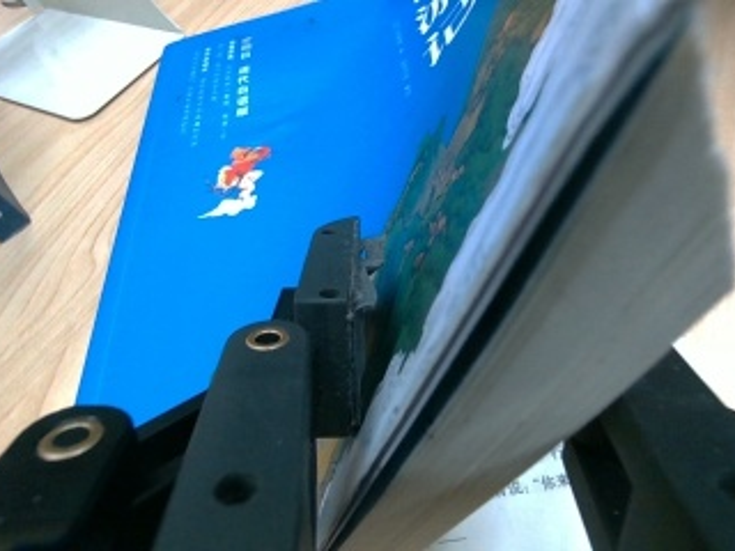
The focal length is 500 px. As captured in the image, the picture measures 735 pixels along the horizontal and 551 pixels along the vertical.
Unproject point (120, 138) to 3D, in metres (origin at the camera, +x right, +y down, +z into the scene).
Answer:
(-0.125, -0.069, 0.256)

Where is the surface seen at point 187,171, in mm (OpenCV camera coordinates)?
(-67, -39, 187)

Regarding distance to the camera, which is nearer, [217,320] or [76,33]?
[217,320]

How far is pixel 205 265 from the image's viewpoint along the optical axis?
16.2cm

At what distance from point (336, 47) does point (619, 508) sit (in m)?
0.197

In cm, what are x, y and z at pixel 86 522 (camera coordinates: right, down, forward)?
(-2.8, 2.5, 5.0)

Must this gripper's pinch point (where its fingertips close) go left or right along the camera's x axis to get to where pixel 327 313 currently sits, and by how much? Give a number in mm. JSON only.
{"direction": "left", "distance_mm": 20}

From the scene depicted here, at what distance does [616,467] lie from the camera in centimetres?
7.1

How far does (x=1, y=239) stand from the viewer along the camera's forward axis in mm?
224

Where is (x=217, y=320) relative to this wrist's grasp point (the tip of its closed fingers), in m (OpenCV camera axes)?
(-0.057, 0.011, 0.037)

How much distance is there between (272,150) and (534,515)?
146mm

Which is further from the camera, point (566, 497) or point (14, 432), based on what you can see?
point (14, 432)

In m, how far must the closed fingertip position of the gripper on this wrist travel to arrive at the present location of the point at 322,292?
0.035

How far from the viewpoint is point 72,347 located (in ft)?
0.613

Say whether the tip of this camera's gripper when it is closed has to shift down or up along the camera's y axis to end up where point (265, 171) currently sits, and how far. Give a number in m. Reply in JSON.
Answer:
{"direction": "up", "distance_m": 0.039}

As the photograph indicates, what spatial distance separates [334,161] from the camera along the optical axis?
17.4 centimetres

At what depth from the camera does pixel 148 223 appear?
17.7cm

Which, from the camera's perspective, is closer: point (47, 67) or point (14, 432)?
point (14, 432)

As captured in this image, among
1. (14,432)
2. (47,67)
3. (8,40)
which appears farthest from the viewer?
(8,40)

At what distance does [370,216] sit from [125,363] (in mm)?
85

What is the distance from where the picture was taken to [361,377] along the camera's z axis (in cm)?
9.0

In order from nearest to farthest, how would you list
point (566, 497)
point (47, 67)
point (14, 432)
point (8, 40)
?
point (566, 497) → point (14, 432) → point (47, 67) → point (8, 40)

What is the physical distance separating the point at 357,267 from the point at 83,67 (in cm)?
28.6

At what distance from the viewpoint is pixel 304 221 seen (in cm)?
16.4

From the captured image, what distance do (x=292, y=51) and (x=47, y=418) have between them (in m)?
0.190

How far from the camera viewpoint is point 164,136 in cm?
20.0

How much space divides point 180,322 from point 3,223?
0.427ft
